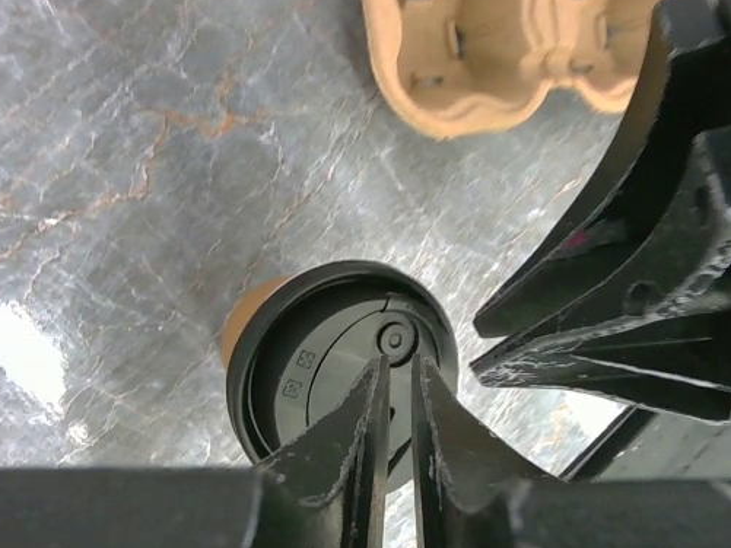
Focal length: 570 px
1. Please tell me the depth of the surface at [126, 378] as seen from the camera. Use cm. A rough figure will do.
26 cm
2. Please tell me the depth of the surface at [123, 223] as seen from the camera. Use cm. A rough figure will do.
26 cm
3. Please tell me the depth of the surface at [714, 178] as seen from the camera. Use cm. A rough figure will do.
9 cm
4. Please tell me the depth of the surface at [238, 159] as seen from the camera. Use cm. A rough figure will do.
28 cm
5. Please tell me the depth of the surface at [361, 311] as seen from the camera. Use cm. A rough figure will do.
19 cm
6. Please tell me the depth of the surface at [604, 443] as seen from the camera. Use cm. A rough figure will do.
39 cm
